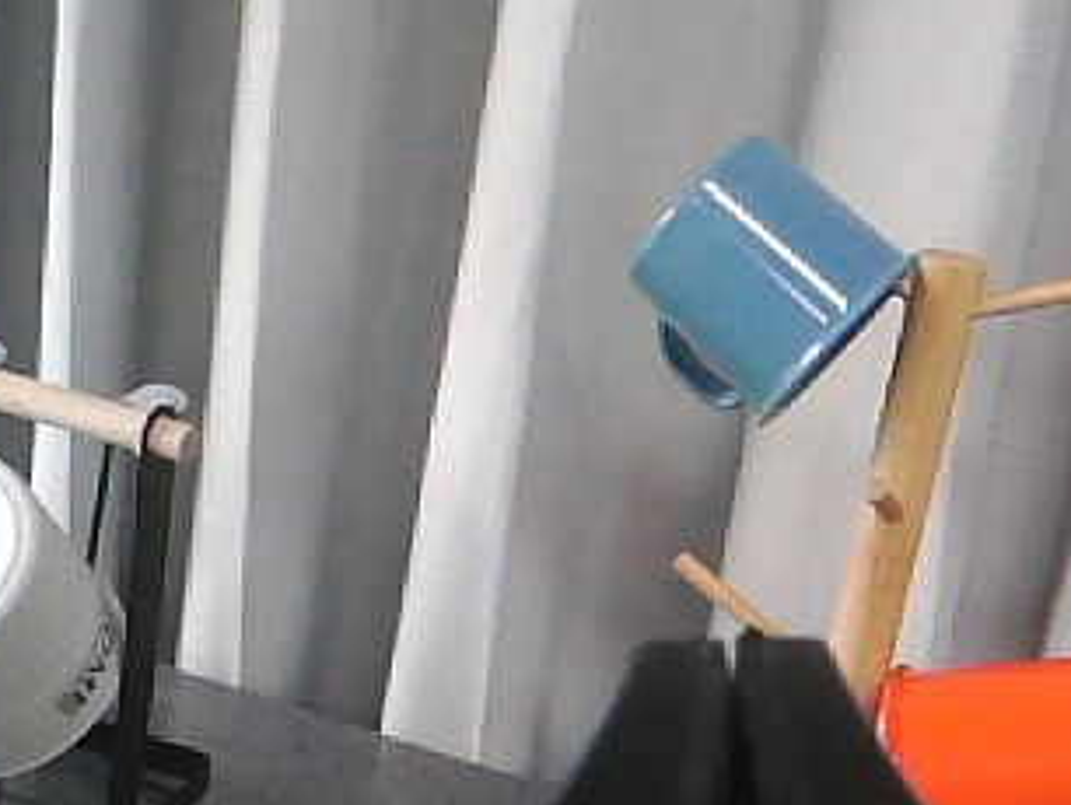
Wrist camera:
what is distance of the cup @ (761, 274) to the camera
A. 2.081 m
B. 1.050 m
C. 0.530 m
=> C.
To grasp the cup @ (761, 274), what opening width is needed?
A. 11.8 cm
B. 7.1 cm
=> B.
